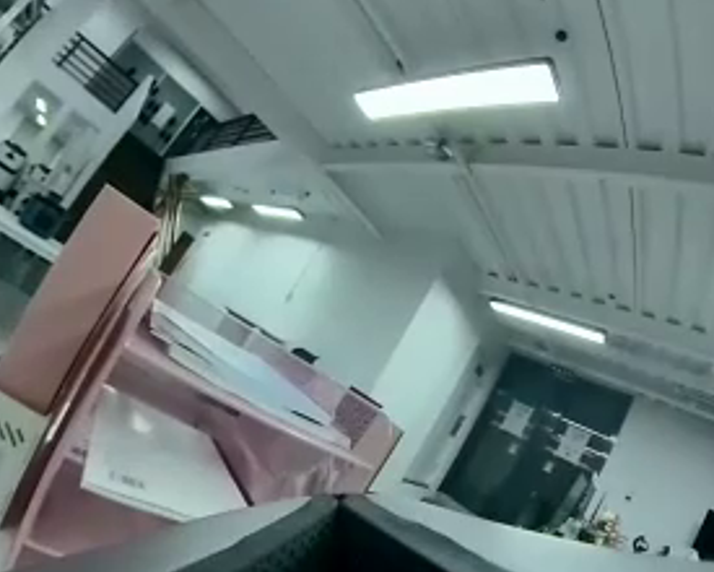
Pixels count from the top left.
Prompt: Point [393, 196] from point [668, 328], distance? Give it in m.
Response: 2.941 meters

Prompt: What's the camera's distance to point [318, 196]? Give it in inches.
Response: 189.1 inches

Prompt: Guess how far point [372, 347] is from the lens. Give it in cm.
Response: 388.1 centimeters

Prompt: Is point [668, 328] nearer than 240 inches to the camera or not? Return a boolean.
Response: True

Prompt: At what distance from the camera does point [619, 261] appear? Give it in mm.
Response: 2888 millimeters

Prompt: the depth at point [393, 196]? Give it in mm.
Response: 3952 millimeters

